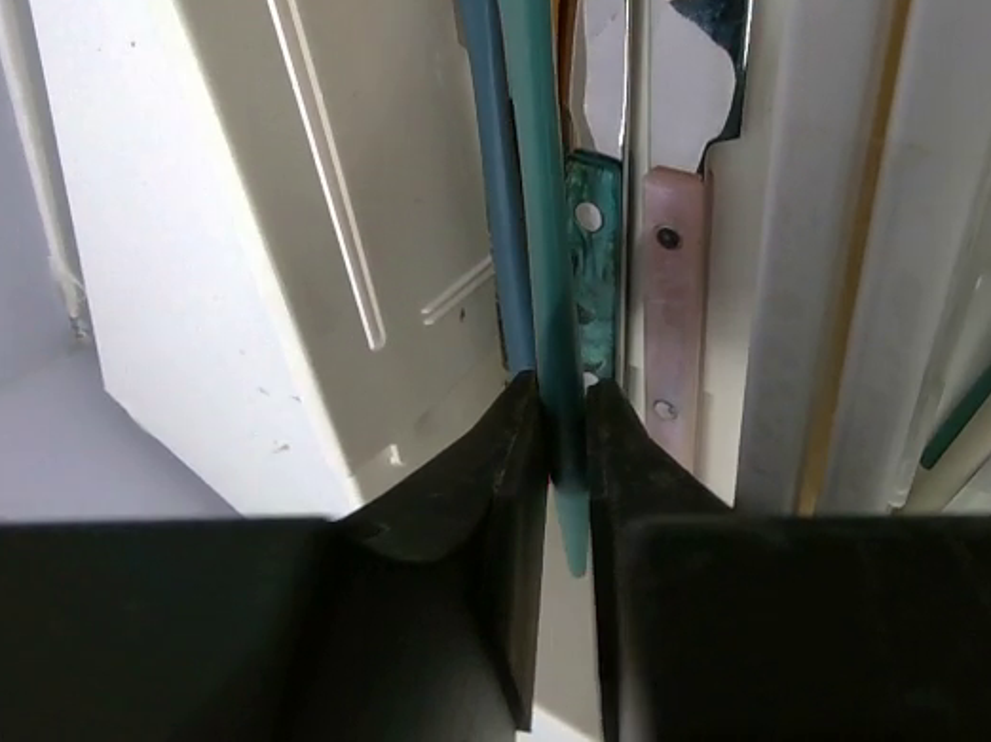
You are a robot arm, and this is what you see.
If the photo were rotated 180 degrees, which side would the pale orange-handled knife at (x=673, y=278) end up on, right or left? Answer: left
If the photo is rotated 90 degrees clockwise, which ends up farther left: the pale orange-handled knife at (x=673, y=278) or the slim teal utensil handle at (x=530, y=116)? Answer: the pale orange-handled knife
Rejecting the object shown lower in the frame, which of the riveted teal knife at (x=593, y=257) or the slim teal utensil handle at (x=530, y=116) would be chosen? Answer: the slim teal utensil handle
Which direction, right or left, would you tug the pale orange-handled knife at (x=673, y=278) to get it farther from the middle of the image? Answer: right
